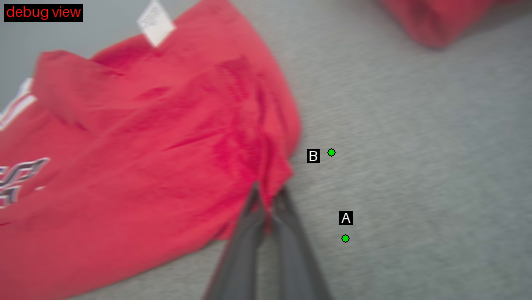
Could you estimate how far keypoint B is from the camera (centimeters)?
10.2 centimeters.

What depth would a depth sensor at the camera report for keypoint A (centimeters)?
8.6 centimeters.

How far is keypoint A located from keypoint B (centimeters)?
4.0 centimeters.

